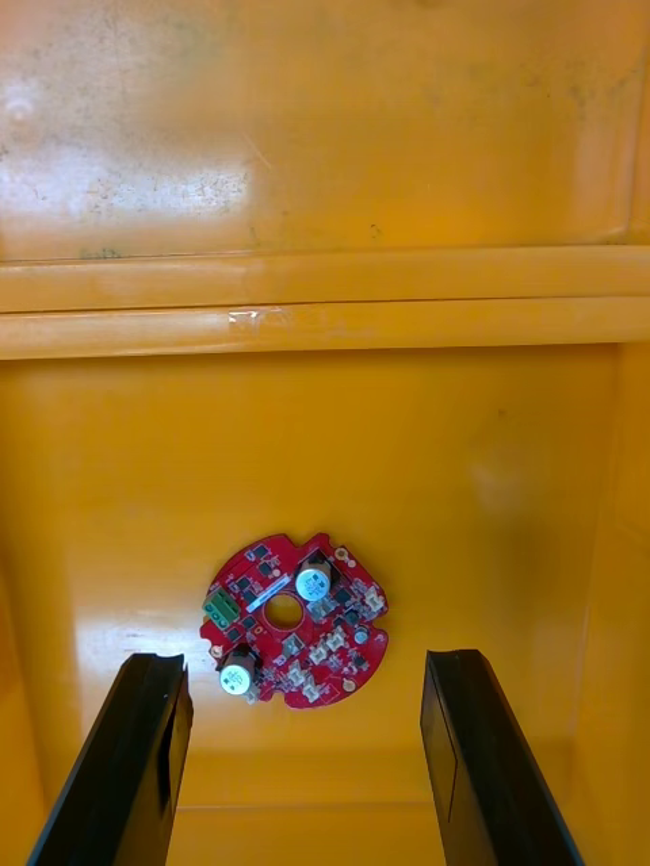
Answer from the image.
Tell me how wide the board at pixel (294, 619) is. Tell me briefly.
Answer:
0.091 m
